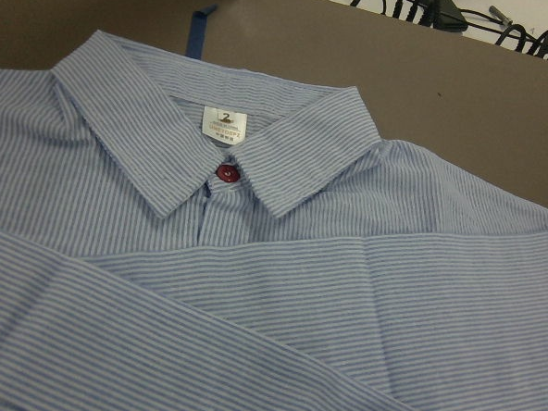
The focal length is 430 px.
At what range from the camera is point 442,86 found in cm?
33.4

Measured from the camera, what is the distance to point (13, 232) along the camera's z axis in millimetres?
195

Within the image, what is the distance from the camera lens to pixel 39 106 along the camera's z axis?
230 mm

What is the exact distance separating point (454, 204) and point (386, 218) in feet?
0.17

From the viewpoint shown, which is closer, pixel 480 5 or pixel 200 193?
pixel 200 193

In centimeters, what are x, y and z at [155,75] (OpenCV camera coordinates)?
(-7.1, -7.8, 26.1)

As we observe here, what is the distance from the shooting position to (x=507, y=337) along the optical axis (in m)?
0.24

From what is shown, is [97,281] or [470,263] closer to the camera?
[97,281]

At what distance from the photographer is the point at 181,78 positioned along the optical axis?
26.5 centimetres

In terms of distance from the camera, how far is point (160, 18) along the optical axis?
28.6 centimetres

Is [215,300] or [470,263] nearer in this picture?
[215,300]

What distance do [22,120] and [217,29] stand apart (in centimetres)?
13.8

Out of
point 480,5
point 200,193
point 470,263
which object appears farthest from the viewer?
point 480,5

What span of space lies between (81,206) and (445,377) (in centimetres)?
20.0

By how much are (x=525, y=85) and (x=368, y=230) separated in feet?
0.75

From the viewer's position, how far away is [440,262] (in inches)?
9.78

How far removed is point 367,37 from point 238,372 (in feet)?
0.88

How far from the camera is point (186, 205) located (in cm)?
22.4

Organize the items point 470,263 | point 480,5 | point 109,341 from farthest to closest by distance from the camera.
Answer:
point 480,5 > point 470,263 > point 109,341

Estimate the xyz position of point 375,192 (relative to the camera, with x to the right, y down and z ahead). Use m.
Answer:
(0.063, -0.008, 0.266)

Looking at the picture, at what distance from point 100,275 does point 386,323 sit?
142 mm

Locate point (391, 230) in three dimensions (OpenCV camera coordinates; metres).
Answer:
(0.069, 0.015, 0.252)

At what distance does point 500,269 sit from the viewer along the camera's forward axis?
0.26 m
